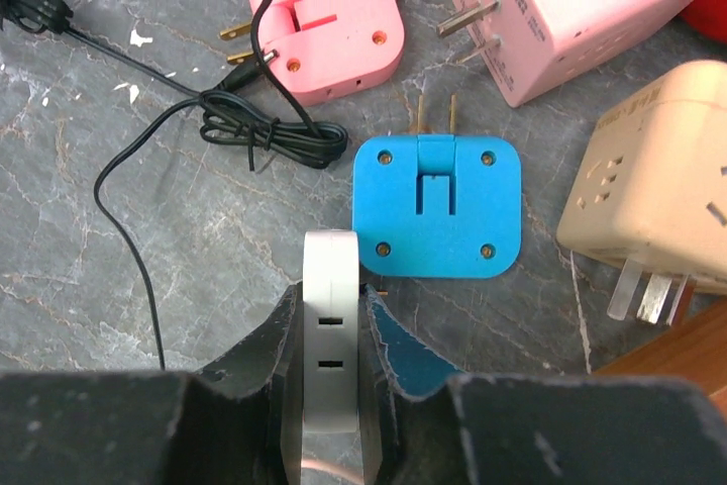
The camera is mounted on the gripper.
When the pink plug located at 334,39 is moved to the white plug located at 664,216, does it go right or left in the photo?
A) left B) right
B
From the viewpoint of the camera, is the white plug located at 664,216 to the right or left of the blue plug located at 435,206?
A) right B) left
A
With the pink plug located at 334,39 as the reference, is the white plug located at 664,216 down or up on screen?
A) down B) up
A
